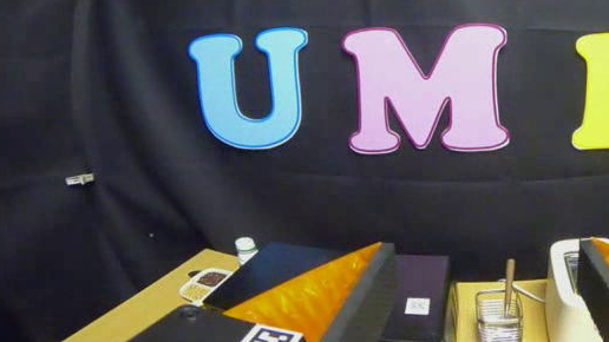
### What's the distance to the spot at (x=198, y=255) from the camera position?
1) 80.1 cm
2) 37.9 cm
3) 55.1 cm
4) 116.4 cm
4

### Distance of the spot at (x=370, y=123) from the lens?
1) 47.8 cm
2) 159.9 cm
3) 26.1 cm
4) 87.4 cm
4

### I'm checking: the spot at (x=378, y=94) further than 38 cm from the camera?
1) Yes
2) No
1

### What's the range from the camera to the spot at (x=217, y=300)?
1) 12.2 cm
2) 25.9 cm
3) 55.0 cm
3

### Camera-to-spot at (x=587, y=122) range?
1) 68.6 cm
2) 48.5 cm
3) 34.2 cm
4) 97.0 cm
1

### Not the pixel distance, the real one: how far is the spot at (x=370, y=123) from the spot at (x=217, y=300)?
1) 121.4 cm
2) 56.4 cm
2

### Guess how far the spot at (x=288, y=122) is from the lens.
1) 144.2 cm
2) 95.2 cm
2

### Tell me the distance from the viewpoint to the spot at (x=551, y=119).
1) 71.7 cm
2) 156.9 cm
1

